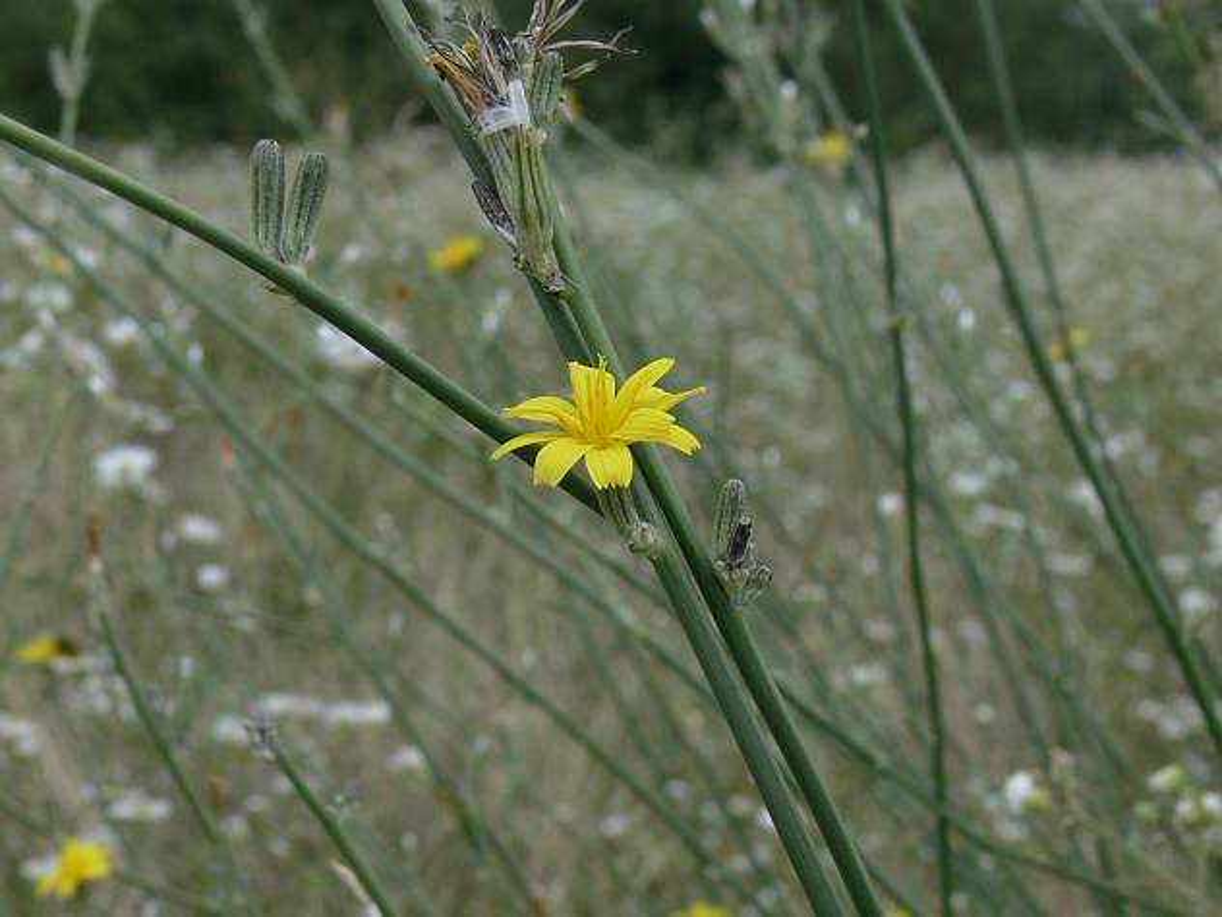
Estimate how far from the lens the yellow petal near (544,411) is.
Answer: About 20.1cm.
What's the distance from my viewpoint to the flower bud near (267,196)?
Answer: It's 19.9cm away.
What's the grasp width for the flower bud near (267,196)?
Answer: About 0.3cm across.
